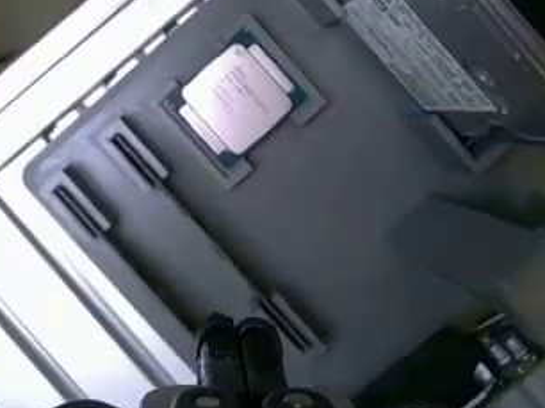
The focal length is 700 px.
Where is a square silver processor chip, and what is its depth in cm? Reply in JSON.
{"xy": [237, 100], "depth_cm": 32.9}
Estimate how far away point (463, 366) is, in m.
0.280
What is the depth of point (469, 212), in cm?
29.0
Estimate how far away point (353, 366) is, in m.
0.341
